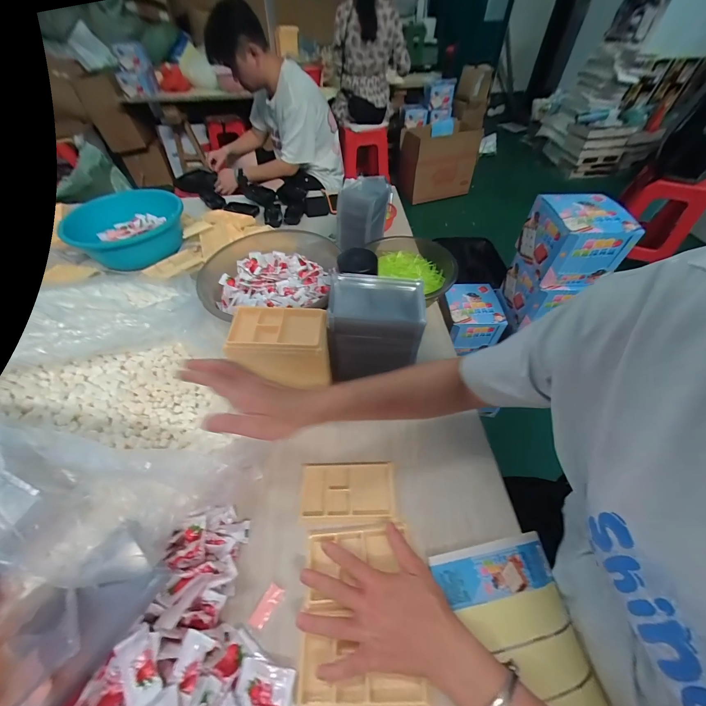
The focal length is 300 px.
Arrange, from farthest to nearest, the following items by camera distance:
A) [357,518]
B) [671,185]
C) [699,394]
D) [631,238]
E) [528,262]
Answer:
[671,185], [528,262], [631,238], [357,518], [699,394]

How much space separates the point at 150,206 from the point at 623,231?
3.944 ft

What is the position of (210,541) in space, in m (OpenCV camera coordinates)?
(-0.180, 0.238, 0.376)

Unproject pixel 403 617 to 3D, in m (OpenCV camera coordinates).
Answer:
(0.052, 0.275, 0.310)

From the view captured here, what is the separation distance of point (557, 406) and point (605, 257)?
578mm

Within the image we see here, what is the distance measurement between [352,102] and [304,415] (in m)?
2.731

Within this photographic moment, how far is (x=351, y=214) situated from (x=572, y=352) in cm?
55.5

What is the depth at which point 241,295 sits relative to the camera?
595 mm

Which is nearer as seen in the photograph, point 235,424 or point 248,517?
point 235,424

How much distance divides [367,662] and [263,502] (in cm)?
21.0

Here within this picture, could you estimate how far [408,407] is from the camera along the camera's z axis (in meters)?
0.380

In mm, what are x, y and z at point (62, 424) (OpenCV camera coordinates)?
(-454, 111, 465)

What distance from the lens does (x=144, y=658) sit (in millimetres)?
285

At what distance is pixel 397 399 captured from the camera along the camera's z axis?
0.368m

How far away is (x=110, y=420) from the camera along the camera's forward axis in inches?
18.40

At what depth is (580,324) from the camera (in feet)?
0.813

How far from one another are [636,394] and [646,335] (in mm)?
42

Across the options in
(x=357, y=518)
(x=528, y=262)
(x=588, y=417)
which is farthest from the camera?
(x=528, y=262)

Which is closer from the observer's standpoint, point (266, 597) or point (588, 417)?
point (588, 417)

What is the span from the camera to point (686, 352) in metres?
0.188

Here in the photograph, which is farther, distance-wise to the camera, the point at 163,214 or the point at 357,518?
the point at 163,214

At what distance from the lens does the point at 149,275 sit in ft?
2.510

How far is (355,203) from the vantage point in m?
0.647
